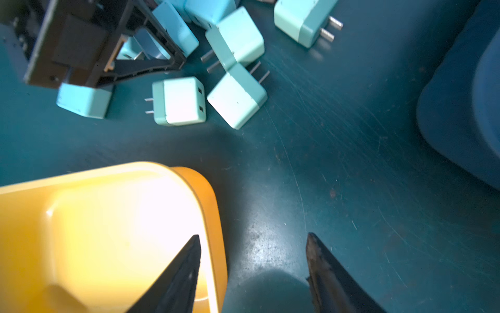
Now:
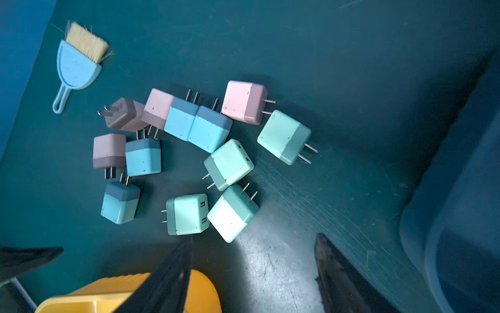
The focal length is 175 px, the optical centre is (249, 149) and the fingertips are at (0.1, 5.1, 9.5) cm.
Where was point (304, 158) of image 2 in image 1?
[327, 33]
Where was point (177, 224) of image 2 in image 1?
[167, 107]
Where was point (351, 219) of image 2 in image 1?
[366, 106]
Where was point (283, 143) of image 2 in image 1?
[308, 7]
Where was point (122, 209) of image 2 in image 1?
[89, 97]
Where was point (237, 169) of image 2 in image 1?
[248, 40]
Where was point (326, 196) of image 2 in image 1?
[342, 83]
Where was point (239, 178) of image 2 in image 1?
[248, 58]
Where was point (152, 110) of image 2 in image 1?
out of view
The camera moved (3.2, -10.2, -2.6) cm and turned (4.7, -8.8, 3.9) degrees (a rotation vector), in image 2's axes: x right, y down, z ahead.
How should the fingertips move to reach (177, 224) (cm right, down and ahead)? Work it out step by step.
Match in image 1: (167, 107)
Lens distortion: small, but non-square pixels can throw off triangulation
Depth: about 21.1 cm
Right of the camera: about -8.7 cm
Down from the camera: about 8.4 cm
From the fingertips = (right, down, depth) - fingertips = (-8.7, 8.4, 21.1) - (0.1, 5.1, 9.5) = (-8.8, 3.3, 11.6) cm
Between the fingers? no
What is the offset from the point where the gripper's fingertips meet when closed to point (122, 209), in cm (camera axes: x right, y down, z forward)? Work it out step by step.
Match in image 1: (89, 97)
Lens distortion: small, but non-square pixels can throw off triangulation
Depth: about 24.0 cm
Right of the camera: about -17.4 cm
Down from the camera: about 7.7 cm
From the fingertips = (right, down, depth) - fingertips = (-17.4, 7.7, 24.0) - (0.1, 5.1, 9.5) = (-17.5, 2.6, 14.5) cm
Between the fingers? no
